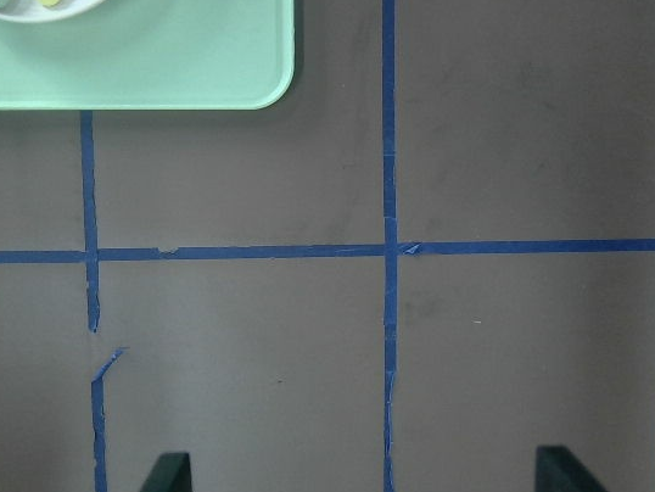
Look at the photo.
point <442, 5> range from camera: 45.0cm
point <350, 201> depth value: 45.7cm
lens-to-point <227, 435> distance: 46.4cm
measured depth of point <452, 274>: 46.3cm
point <248, 335> z distance from camera: 46.0cm
camera depth of point <526, 9>: 45.3cm
distance camera to point <432, 281>: 46.2cm
